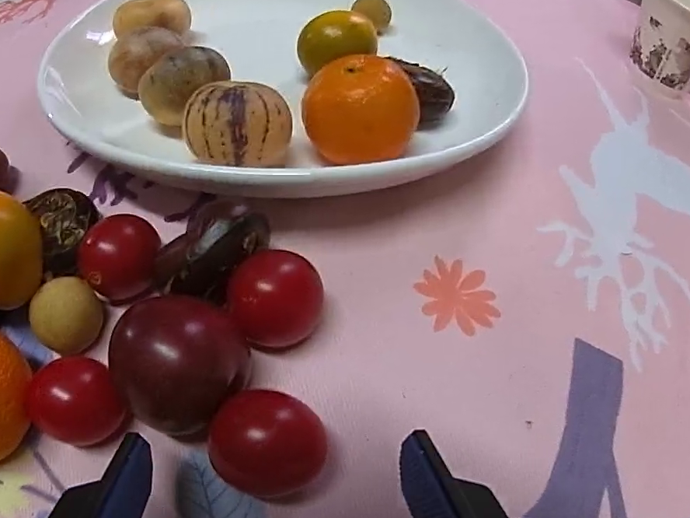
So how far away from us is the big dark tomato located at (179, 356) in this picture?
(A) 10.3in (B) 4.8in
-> B
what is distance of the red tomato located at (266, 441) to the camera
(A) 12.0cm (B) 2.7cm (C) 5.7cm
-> A
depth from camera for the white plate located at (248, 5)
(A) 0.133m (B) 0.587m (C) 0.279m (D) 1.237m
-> C
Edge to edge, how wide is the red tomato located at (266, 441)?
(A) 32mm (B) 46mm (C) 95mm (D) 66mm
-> A
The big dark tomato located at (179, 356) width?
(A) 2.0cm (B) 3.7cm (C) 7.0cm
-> B
